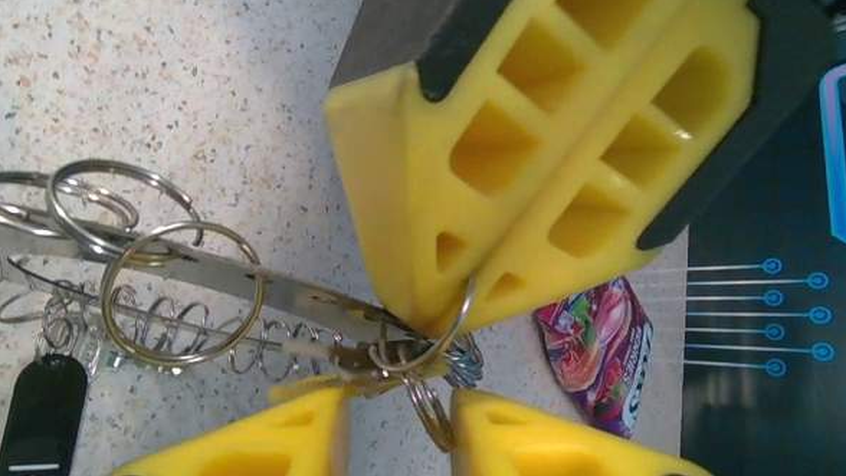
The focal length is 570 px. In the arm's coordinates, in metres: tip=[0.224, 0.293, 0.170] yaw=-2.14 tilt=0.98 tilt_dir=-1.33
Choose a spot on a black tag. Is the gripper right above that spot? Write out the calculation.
Black tag: pixel (36, 424)
Where the gripper would land: (86, 362)
Gap right in the picture ≈ -0.014 m
Gap up in the picture ≈ -0.019 m
Picture right, in the arm's axes = (cos(yaw), sin(yaw)) = (cos(-2.14), sin(-2.14)) = (-0.539, -0.842)
Picture up, in the arm's axes = (-sin(yaw), cos(yaw)) = (0.842, -0.539)
Move = gap right * picture right + gap up * picture up = -0.014 * (-0.539, -0.842) + (-0.019) * (0.842, -0.539) = (-0.008, 0.022) m
Target = tip + move = (0.224, 0.293) + (-0.008, 0.022) = (0.216, 0.315) m
Length of the move = sqrt((-0.008)^2 + 0.022^2) = 0.023 m
Lined up (within 0.02 m)? 0.023 >= 0.02, so no
